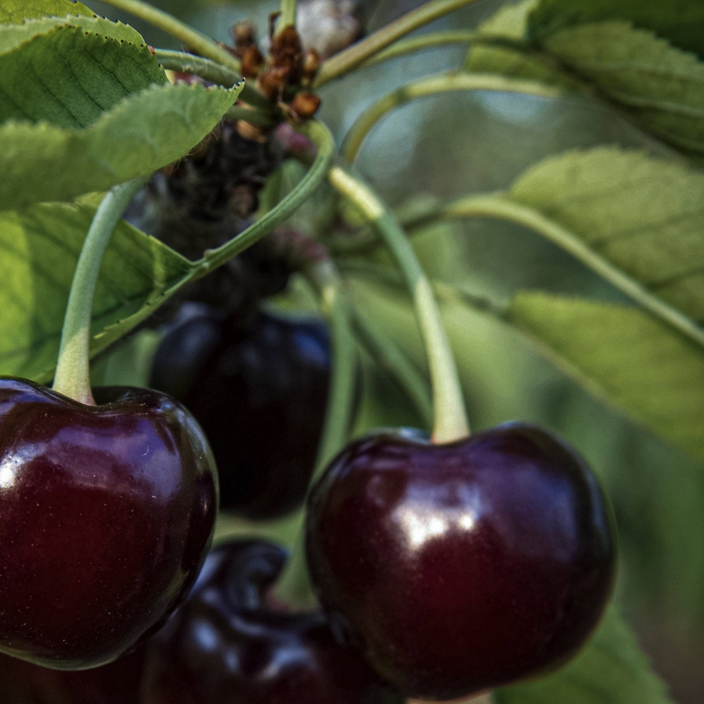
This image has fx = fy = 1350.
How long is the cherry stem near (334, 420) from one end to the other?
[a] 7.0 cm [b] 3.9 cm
[b] 3.9 cm
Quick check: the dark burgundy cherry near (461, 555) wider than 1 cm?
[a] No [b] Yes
[b] Yes
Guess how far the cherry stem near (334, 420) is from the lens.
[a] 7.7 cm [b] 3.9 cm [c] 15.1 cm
[c] 15.1 cm
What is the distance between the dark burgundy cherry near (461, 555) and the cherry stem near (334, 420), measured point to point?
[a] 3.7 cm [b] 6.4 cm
[a] 3.7 cm
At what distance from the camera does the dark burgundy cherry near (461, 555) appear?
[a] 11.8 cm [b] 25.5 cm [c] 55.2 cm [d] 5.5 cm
[a] 11.8 cm
